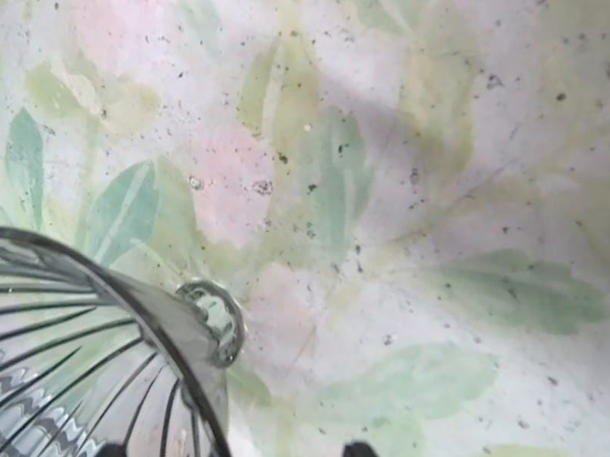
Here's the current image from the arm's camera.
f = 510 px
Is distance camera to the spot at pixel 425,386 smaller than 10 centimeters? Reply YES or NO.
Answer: NO
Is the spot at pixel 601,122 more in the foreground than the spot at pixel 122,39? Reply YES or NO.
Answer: YES
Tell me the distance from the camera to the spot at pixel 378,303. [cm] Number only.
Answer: 17.0
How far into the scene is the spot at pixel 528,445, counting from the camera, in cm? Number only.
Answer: 16.5
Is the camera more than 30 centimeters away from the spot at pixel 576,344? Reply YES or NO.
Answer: NO
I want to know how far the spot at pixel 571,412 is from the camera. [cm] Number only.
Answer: 16.0
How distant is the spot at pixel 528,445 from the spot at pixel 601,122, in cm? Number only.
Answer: 8.8
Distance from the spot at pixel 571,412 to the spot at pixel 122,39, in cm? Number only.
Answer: 18.2
